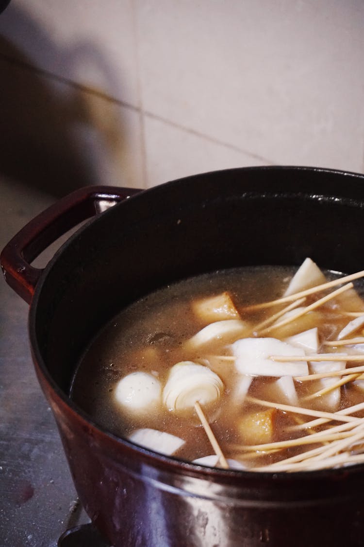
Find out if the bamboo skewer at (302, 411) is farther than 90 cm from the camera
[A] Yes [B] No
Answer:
B
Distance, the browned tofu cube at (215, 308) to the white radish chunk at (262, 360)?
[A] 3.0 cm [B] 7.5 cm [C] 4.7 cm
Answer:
B
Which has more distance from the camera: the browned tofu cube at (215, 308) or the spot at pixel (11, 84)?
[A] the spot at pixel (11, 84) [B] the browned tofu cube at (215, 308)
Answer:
A
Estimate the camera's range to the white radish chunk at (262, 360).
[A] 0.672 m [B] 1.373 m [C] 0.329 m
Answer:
A
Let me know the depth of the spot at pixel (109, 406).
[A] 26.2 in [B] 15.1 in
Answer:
A
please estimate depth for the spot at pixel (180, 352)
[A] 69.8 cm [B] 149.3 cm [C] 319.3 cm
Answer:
A
